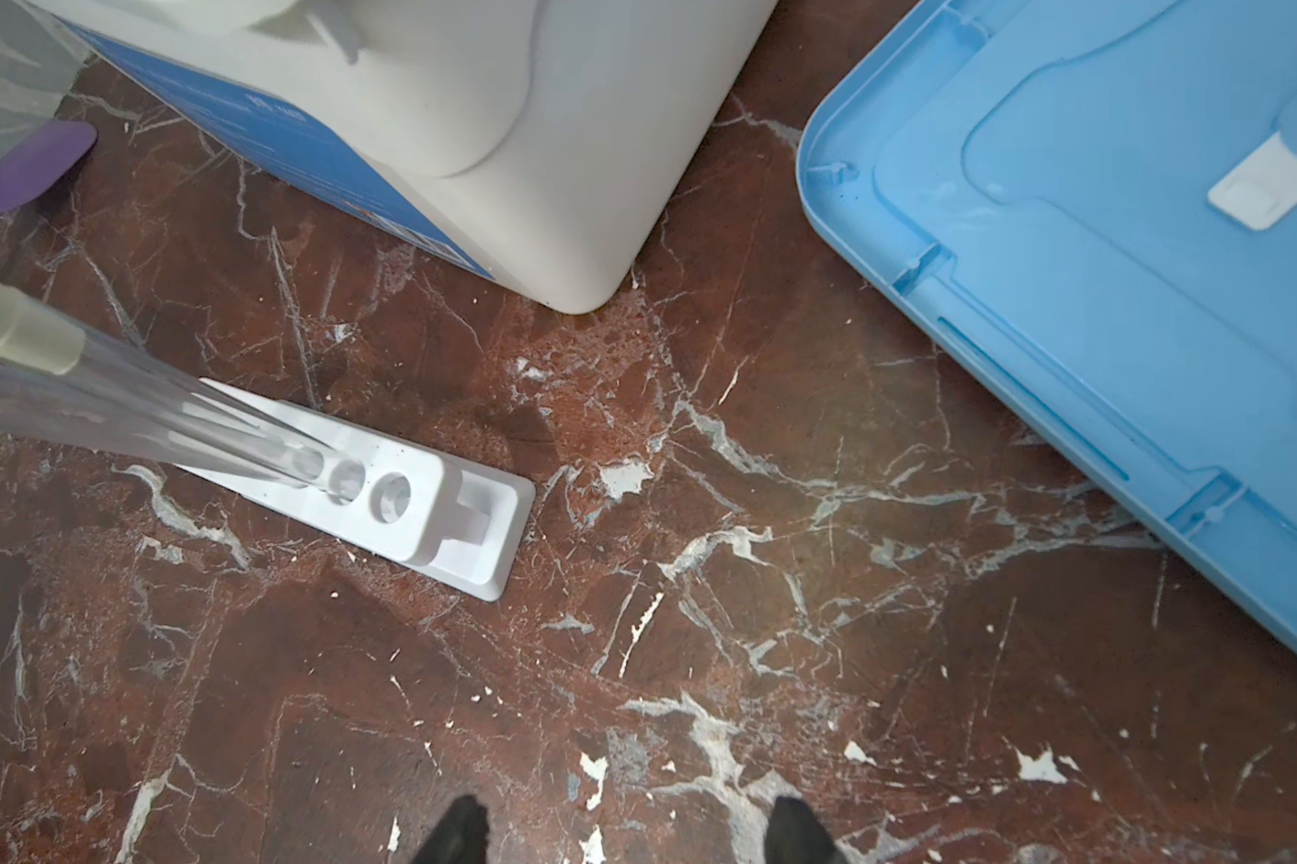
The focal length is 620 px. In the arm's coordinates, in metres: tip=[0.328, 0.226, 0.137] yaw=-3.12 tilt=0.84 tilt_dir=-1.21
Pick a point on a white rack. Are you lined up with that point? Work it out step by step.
White rack: at (390, 505)
Going straight down, the gripper lands at: (745, 744)
Gap right in the picture ≈ -0.115 m
Gap up in the picture ≈ 0.077 m
Picture right, in the arm's axes = (cos(yaw), sin(yaw)) = (cos(-3.12), sin(-3.12)) = (-1.000, -0.022)
Picture up, in the arm's axes = (-sin(yaw), cos(yaw)) = (0.022, -1.000)
Move = gap right · picture right + gap up · picture up = -0.115 · (-1.000, -0.022) + 0.077 · (0.022, -1.000) = (0.117, -0.074) m
Goal = tip + move = (0.328, 0.226) + (0.117, -0.074) = (0.445, 0.152) m
Distance to move = √(0.117² + (-0.074)²) = 0.138 m
Lined up (within 0.02 m)? 0.138 ≥ 0.02, so no
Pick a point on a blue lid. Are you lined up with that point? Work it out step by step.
Blue lid: at (1193, 250)
Going straight down, the gripper lands at: (745, 744)
Gap right in the picture ≈ 0.150 m
Gap up in the picture ≈ 0.137 m
Picture right, in the arm's axes = (cos(yaw), sin(yaw)) = (cos(-3.12), sin(-3.12)) = (-1.000, -0.022)
Picture up, in the arm's axes = (-sin(yaw), cos(yaw)) = (0.022, -1.000)
Move = gap right · picture right + gap up · picture up = 0.150 · (-1.000, -0.022) + 0.137 · (0.022, -1.000) = (-0.147, -0.140) m
Goal = tip + move = (0.328, 0.226) + (-0.147, -0.140) = (0.181, 0.086) m
Distance to move = √((-0.147)² + (-0.140)²) = 0.203 m
Lined up (within 0.02 m)? 0.203 ≥ 0.02, so no
